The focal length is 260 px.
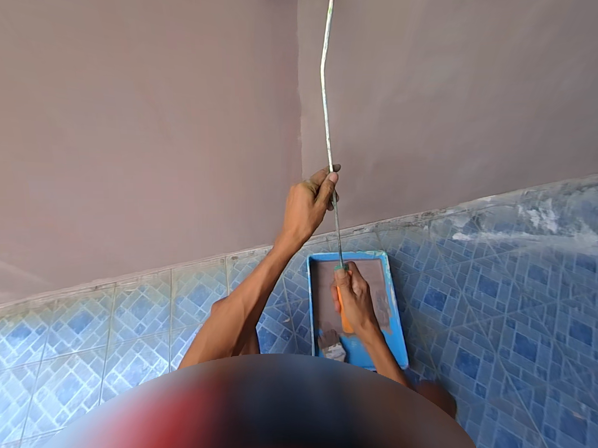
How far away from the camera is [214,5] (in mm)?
363

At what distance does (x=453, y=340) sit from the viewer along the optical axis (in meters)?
0.837

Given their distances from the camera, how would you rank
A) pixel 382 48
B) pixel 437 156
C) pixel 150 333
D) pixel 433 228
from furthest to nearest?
pixel 433 228, pixel 150 333, pixel 437 156, pixel 382 48

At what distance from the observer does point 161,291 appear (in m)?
0.933

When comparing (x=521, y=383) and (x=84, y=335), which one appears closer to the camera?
(x=521, y=383)

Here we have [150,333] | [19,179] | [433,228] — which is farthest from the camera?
[433,228]

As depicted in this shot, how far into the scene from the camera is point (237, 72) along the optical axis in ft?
1.442

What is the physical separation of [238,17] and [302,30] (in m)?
0.099

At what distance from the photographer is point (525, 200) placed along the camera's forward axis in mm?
1105

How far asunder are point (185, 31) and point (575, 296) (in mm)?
1389

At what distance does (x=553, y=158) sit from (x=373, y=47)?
0.893 metres

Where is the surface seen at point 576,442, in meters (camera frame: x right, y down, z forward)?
(0.786, 0.620, 0.724)

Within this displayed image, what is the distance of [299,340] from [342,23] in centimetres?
82.1

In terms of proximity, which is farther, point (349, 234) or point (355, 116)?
point (349, 234)

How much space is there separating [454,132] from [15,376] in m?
1.516

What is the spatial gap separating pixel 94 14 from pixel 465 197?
124.7cm

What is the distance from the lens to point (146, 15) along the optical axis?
359mm

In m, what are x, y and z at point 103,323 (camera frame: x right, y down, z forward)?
(-0.677, 0.346, 0.890)

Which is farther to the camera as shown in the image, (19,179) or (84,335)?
(84,335)

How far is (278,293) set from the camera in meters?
0.917

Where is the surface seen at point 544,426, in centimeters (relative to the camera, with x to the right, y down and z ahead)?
(70.7, 58.6, 73.9)

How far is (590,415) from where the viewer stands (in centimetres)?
75.1

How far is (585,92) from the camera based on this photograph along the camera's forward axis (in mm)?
631
